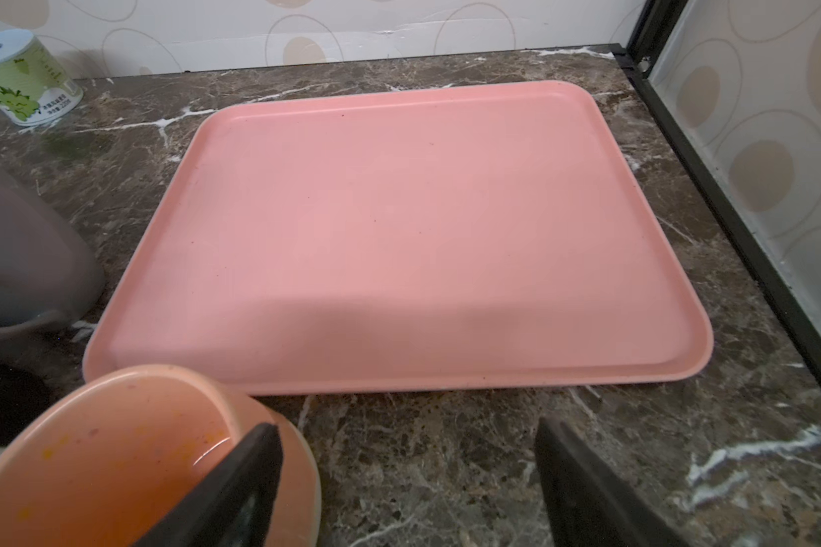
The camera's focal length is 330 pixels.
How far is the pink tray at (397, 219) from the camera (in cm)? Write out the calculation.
True size ≈ 38.0 cm
Edge pixels: (136, 247), (661, 229)
Apparent size = sqrt((661 - 136)^2 + (247 - 229)^2) = 525 px
Depth = focal length * true size / apparent size = 330 * 38.0 / 525 = 23.9 cm
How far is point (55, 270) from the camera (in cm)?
21.1
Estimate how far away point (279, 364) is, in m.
0.207
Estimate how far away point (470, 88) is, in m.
0.334
